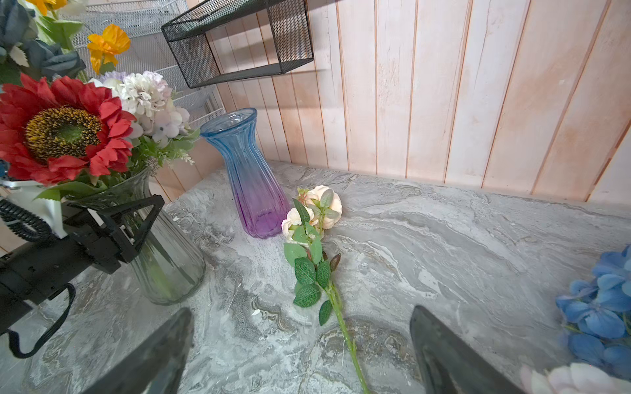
lateral and vertical TCP move to the red sunflower:
21 cm left and 5 cm up
the stem at x=331, y=292 horizontal side vs hand:
right
tool tip to the stem at x=331, y=292 along axis:
15 cm
the broad green leaf at x=307, y=296 horizontal side vs hand:
right
